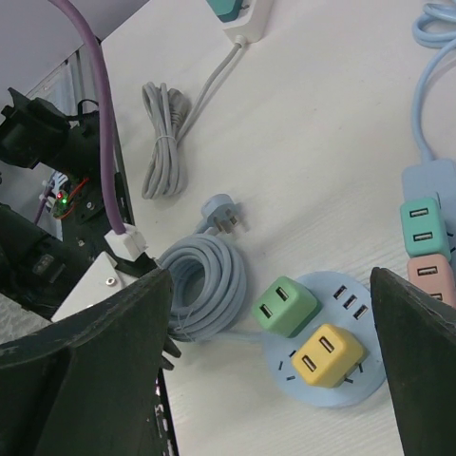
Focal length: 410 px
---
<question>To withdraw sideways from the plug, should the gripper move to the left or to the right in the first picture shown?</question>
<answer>left</answer>
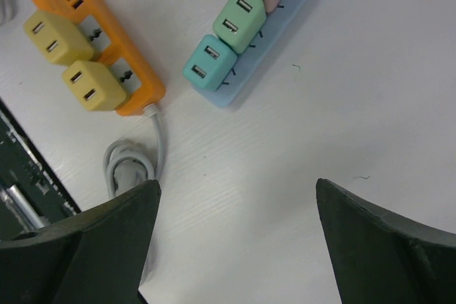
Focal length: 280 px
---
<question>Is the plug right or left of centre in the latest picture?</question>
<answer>left</answer>
